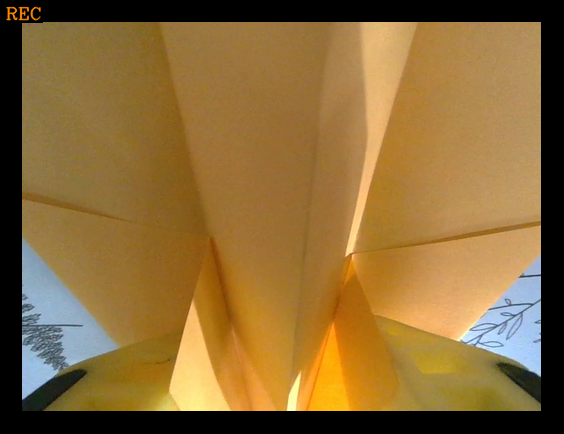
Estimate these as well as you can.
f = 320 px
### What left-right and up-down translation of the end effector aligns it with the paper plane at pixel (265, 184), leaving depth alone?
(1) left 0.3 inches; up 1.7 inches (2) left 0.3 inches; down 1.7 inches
1

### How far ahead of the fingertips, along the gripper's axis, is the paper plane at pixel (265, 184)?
0.3 inches

